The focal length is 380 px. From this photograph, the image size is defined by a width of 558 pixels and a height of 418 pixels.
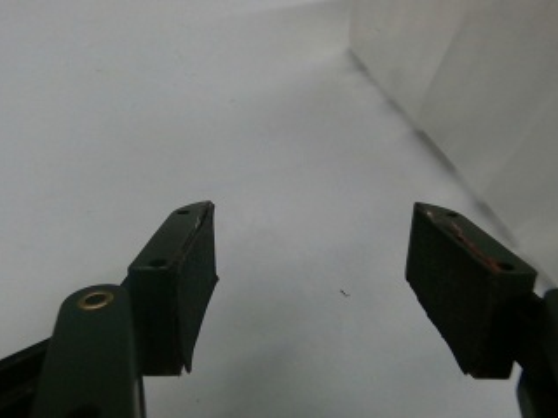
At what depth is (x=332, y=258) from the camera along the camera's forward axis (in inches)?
6.26

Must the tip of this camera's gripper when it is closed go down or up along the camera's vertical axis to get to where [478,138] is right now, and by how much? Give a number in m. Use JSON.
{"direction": "up", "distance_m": 0.038}

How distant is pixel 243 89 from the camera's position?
0.215 meters

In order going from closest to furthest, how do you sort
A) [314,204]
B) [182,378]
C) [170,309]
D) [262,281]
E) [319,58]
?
[170,309], [182,378], [262,281], [314,204], [319,58]

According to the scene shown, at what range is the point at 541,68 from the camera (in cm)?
12.5

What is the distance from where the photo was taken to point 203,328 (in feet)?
0.464

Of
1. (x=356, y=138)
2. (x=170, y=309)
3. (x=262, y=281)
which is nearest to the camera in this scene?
(x=170, y=309)

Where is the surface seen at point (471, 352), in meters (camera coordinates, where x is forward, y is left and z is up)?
(0.077, -0.039, -0.029)

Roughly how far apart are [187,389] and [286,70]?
178 millimetres

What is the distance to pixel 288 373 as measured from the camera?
0.134 metres

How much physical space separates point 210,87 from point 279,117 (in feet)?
0.150

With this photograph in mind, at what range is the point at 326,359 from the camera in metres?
0.137

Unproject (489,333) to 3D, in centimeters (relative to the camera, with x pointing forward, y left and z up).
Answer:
(7.2, -4.0, -2.4)

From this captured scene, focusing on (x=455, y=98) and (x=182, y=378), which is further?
(x=455, y=98)

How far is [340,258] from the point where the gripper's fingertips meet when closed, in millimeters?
51

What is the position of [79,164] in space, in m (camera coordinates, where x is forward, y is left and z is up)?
(0.182, 0.097, 0.022)

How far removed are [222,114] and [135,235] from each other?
82mm

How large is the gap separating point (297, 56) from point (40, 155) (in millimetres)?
154

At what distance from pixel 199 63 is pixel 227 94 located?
0.110 ft

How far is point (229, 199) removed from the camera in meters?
0.174

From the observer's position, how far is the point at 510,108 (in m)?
0.141

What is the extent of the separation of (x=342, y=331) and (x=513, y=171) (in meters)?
0.092

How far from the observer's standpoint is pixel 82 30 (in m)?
0.243

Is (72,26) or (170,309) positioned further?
(72,26)

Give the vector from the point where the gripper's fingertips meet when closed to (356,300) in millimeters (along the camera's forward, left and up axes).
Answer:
(36, -22, -29)

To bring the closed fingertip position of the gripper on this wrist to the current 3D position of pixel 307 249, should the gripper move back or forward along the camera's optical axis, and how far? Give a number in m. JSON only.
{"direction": "forward", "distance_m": 0.047}

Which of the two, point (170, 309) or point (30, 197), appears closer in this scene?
point (170, 309)
